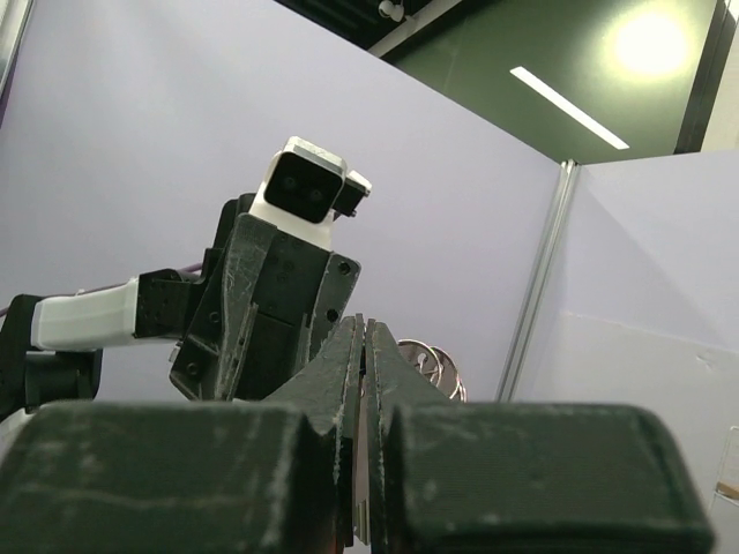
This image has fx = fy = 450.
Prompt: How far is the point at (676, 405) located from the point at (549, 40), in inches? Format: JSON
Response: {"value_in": 91.7}

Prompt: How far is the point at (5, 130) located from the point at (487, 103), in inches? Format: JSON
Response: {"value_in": 102.3}

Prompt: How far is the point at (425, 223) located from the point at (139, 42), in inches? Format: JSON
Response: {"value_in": 21.6}

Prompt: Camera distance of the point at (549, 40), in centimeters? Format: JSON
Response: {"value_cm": 244.7}

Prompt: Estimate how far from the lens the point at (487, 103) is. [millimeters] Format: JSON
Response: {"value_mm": 2736}

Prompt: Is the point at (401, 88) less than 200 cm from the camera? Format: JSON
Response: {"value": true}

